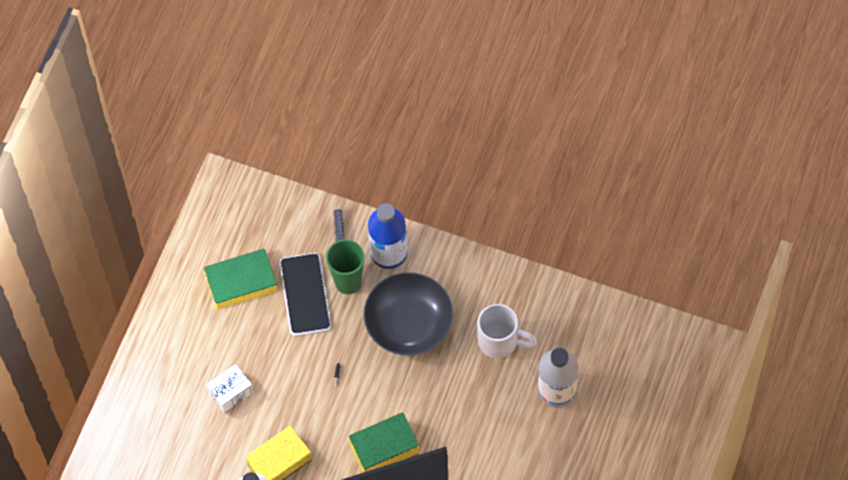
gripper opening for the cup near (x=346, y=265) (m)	0.06
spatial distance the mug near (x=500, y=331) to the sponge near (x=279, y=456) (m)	0.44
